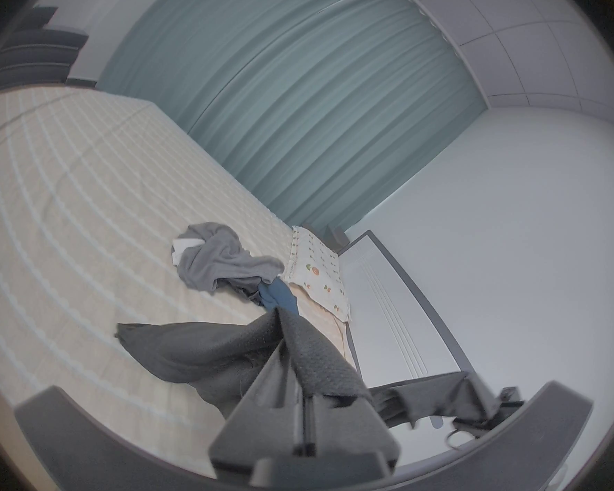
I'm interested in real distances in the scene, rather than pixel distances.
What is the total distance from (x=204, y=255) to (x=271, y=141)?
1.274 metres

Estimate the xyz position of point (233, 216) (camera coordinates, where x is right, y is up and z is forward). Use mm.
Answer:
(-360, 142, 832)

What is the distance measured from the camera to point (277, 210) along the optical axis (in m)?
1.643

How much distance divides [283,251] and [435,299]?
0.816m

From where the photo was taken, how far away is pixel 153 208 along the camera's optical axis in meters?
0.455

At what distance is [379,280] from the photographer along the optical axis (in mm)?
1023

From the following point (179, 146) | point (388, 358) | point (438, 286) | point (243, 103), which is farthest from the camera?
point (243, 103)

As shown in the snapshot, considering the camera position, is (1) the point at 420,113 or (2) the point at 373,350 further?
(1) the point at 420,113

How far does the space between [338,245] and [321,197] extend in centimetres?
46.9

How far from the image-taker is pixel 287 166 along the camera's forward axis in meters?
1.459

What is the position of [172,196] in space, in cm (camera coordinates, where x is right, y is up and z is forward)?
(-50.4, 18.4, 55.9)

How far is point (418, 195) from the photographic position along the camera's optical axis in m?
1.303

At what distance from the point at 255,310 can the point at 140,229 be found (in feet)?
1.392

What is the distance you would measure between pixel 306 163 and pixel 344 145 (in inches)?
14.39

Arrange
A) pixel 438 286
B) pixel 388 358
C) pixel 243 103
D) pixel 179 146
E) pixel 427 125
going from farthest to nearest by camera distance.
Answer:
pixel 427 125
pixel 243 103
pixel 179 146
pixel 438 286
pixel 388 358

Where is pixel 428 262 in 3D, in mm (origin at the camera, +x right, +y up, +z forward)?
(660, -93, 863)

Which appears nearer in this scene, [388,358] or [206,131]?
[388,358]

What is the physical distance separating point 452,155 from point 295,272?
1.710 meters

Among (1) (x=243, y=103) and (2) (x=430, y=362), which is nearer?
(2) (x=430, y=362)

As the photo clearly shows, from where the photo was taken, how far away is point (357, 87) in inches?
45.83

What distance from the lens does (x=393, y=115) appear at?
4.189 ft

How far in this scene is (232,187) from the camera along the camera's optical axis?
1.051 m

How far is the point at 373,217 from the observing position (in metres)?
1.583
